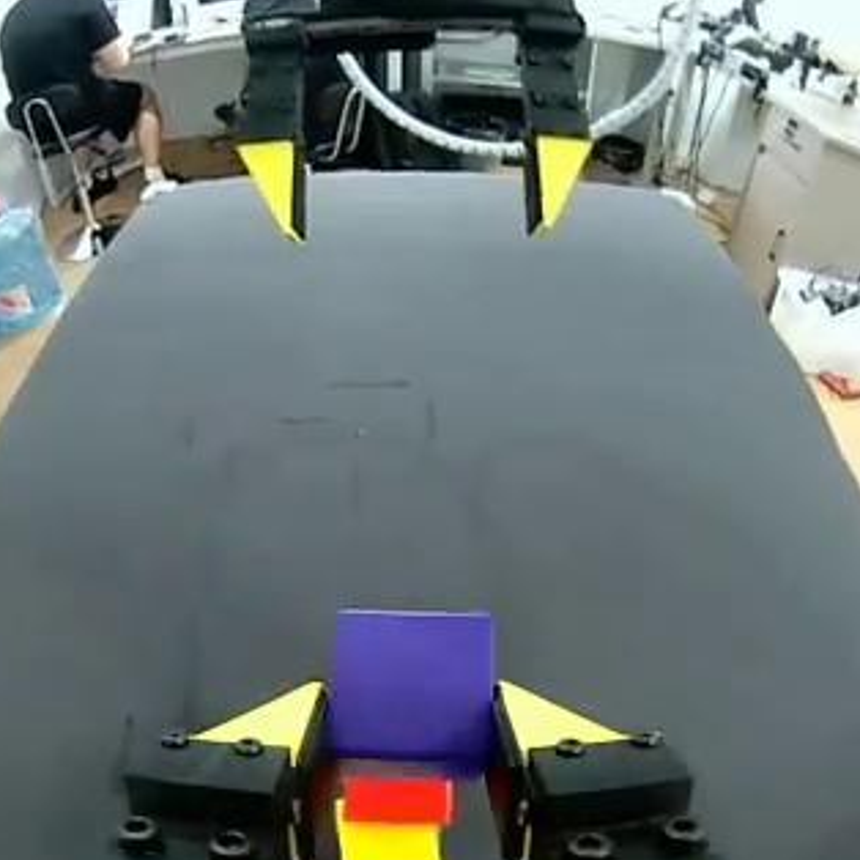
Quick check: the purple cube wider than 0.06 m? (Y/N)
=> N
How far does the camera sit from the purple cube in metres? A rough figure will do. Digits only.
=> 0.10
